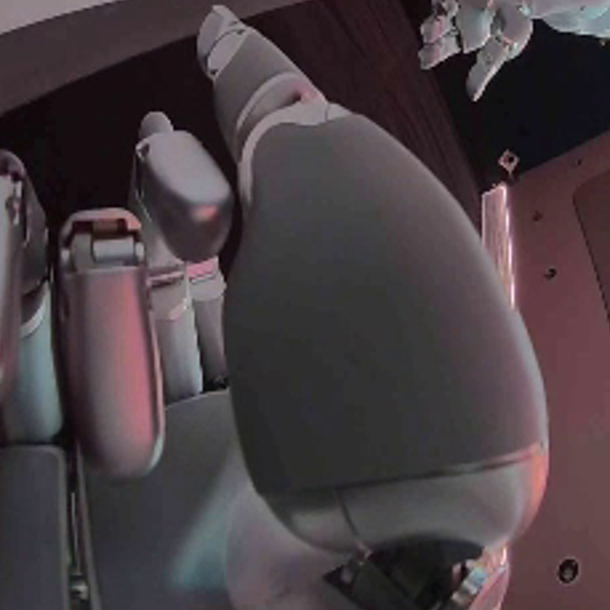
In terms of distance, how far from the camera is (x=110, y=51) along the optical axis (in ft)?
0.803

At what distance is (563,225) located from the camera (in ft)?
6.870

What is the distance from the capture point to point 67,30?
6.85 inches

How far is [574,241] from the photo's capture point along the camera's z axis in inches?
77.17

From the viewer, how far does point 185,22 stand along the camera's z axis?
0.302 meters

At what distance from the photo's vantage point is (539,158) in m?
2.525

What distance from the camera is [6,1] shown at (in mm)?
102

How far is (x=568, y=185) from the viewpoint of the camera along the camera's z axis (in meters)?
2.239

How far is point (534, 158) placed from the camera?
2541mm
